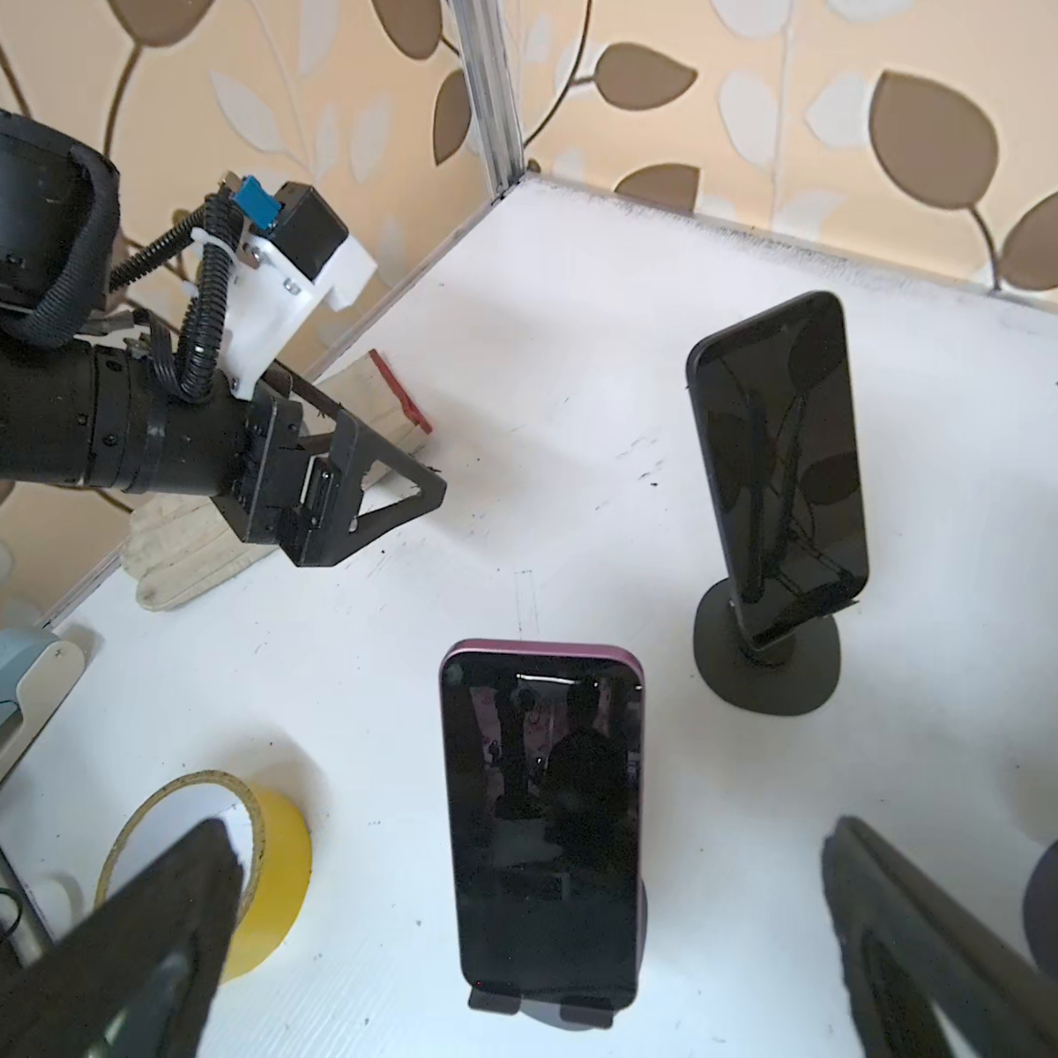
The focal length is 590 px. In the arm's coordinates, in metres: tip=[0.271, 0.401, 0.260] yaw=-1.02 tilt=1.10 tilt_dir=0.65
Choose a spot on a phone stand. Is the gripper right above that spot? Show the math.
Phone stand: pixel (566, 1016)
Going straight down, the gripper lands at: (600, 929)
Offset right in the image ≈ -0.018 m
Offset up in the image ≈ -0.025 m
Image right, in the arm's axes = (cos(yaw), sin(yaw)) = (cos(-1.02), sin(-1.02)) = (0.523, -0.852)
Image up, in the arm's axes = (-sin(yaw), cos(yaw)) = (0.852, 0.523)
Move = offset right × image right + offset up × image up = -0.018 × (0.523, -0.852) + (-0.025) × (0.852, 0.523) = (-0.031, 0.002) m
Goal = tip + move = (0.271, 0.401) + (-0.031, 0.002) = (0.240, 0.403) m
Length of the move = √((-0.031)² + 0.002²) = 0.031 m
Lined up (within 0.02 m)? 0.031 ≥ 0.02, so no
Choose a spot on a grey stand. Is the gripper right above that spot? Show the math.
Grey stand: pixel (784, 685)
Going straight down, the gripper lands at: (600, 929)
Offset right in the image ≈ 0.105 m
Offset up in the image ≈ 0.114 m
Image right, in the arm's axes = (cos(yaw), sin(yaw)) = (cos(-1.02), sin(-1.02)) = (0.523, -0.852)
Image up, in the arm's axes = (-sin(yaw), cos(yaw)) = (0.852, 0.523)
Move = offset right × image right + offset up × image up = 0.105 × (0.523, -0.852) + 0.114 × (0.852, 0.523) = (0.152, -0.030) m
Goal = tip + move = (0.271, 0.401) + (0.152, -0.030) = (0.423, 0.371) m
Length of the move = √(0.152² + (-0.030)²) = 0.155 m
Lined up (within 0.02 m)? 0.155 ≥ 0.02, so no
